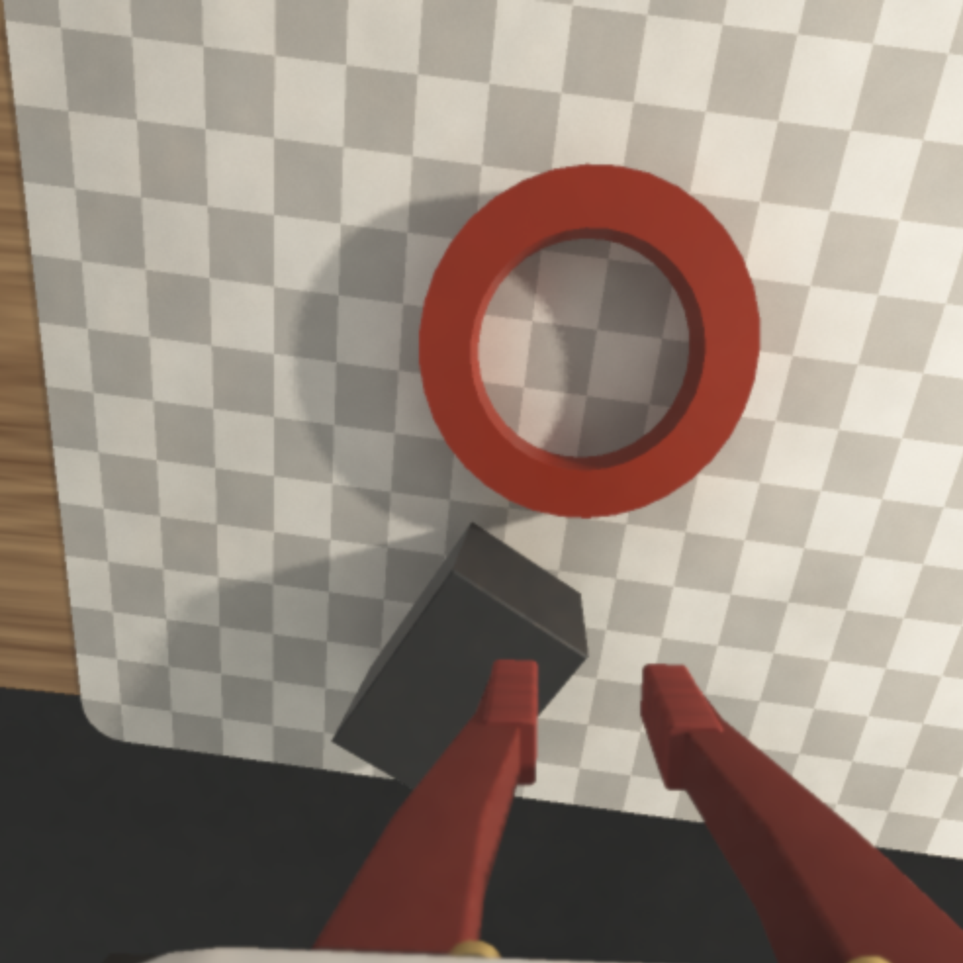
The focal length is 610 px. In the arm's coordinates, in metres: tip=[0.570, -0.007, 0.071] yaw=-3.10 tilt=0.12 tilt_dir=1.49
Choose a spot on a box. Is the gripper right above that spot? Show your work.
Box: at (460, 654)
Going straight down, the gripper lands at: (570, 529)
Error right in the picture ≈ -0.037 m
Error up in the picture ≈ -0.028 m
Picture right, in the arm's axes = (cos(yaw), sin(yaw)) = (cos(-3.10), sin(-3.10)) = (-0.999, -0.042)
Picture up, in the arm's axes = (-sin(yaw), cos(yaw)) = (0.042, -0.999)
Move = error right × picture right + error up × picture up = -0.037 × (-0.999, -0.042) + (-0.028) × (0.042, -0.999) = (0.036, 0.030) m
Goal = tip + move = (0.570, -0.007) + (0.036, 0.030) = (0.606, 0.023) m
Distance to move = √(0.036² + 0.030²) = 0.047 m
Lined up (within 0.02 m)? 0.047 ≥ 0.02, so no
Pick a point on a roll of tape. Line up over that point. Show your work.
Roll of tape: at (701, 294)
Going straight down, the gripper lands at: (570, 529)
Error right in the picture ≈ 0.037 m
Error up in the picture ≈ 0.086 m
Picture right, in the arm's axes = (cos(yaw), sin(yaw)) = (cos(-3.10), sin(-3.10)) = (-0.999, -0.042)
Picture up, in the arm's axes = (-sin(yaw), cos(yaw)) = (0.042, -0.999)
Move = error right × picture right + error up × picture up = 0.037 × (-0.999, -0.042) + 0.086 × (0.042, -0.999) = (-0.033, -0.087) m
Goal = tip + move = (0.570, -0.007) + (-0.033, -0.087) = (0.537, -0.094) m
Distance to move = √((-0.033)² + (-0.087)²) = 0.093 m
Already lined up (within 0.02 m)? 0.093 ≥ 0.02, so no
